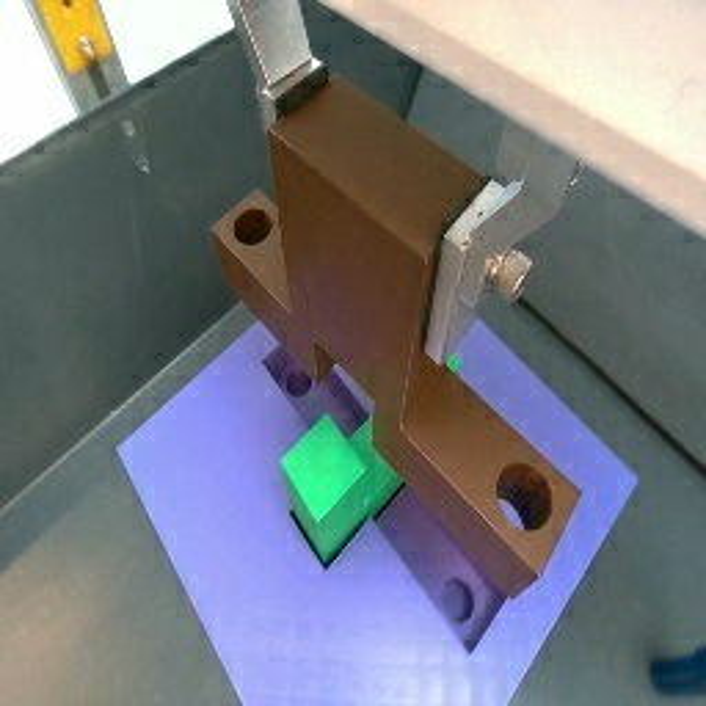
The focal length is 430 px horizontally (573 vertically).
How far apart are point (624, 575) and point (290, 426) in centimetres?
23.6

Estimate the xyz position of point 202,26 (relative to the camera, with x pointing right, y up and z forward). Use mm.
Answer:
(-117, 202, 351)

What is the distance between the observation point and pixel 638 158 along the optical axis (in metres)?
0.062

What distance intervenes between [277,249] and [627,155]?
15.7 cm

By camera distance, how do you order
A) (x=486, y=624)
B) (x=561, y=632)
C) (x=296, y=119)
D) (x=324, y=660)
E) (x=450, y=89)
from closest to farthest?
(x=296, y=119) < (x=324, y=660) < (x=486, y=624) < (x=561, y=632) < (x=450, y=89)

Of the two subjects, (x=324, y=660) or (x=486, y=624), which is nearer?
(x=324, y=660)

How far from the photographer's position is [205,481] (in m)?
0.260

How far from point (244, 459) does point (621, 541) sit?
10.28 inches

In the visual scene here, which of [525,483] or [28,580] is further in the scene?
[28,580]

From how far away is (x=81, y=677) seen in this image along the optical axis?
263 millimetres

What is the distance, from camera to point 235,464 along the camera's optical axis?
265 millimetres

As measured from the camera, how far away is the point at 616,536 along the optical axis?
297mm

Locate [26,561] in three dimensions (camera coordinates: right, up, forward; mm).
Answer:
(-218, -107, 291)

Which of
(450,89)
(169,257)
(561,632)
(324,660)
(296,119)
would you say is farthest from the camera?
(450,89)

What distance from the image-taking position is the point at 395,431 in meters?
0.166

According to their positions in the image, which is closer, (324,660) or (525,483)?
(525,483)

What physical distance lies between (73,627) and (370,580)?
19.7cm

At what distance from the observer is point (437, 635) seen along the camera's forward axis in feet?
0.739

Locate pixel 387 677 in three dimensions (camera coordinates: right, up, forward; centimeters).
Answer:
(2.2, -12.4, 21.7)

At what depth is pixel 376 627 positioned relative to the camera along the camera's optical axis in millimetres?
227

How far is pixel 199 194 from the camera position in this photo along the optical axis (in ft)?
1.072

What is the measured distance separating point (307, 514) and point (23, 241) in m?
0.213

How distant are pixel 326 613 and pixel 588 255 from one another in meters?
0.285
